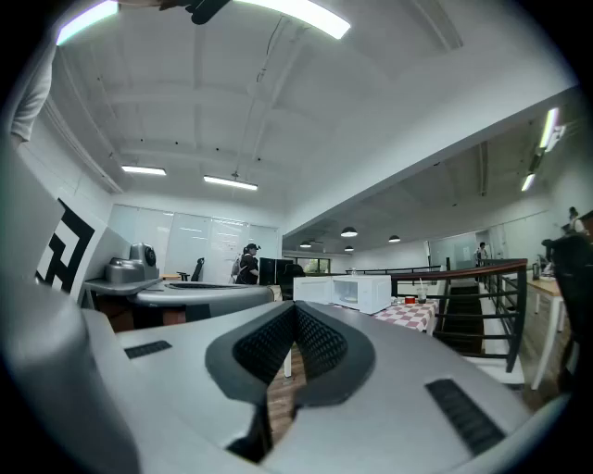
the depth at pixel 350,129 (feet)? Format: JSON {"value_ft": 6.8}
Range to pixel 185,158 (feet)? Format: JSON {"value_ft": 9.5}
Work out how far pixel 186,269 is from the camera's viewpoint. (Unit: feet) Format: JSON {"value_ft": 10.0}
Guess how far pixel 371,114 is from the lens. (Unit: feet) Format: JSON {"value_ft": 5.4}
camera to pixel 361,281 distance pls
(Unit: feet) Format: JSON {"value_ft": 3.0}
